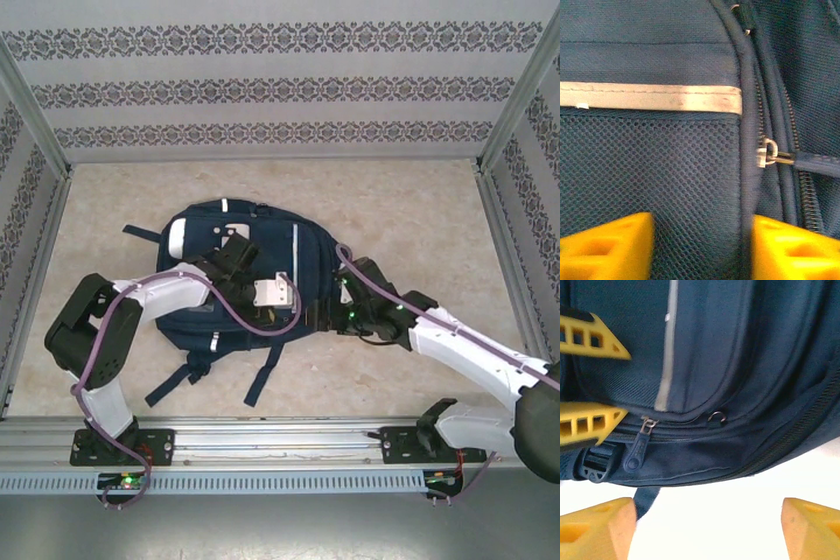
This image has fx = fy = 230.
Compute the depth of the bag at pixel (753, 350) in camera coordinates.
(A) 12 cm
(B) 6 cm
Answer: A
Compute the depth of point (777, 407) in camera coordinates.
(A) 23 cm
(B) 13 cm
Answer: B
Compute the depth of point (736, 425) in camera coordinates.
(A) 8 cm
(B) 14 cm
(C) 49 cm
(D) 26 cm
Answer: B
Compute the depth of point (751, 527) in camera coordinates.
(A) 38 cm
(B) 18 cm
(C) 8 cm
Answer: B
